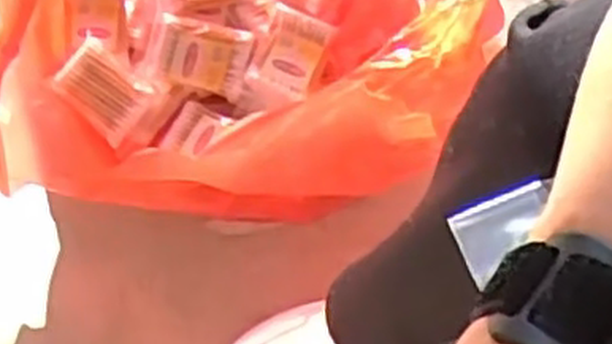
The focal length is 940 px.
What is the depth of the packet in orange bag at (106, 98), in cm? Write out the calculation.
Edge pixels: (70, 57), (137, 123)
Physical span ≈ 7.8 cm
Span in pixels = sqrt((137 - 70)^2 + (123 - 57)^2) = 94 px
Distance = focal length * physical span / span in pixels = 940 * 7.8 / 94 = 78.0 cm
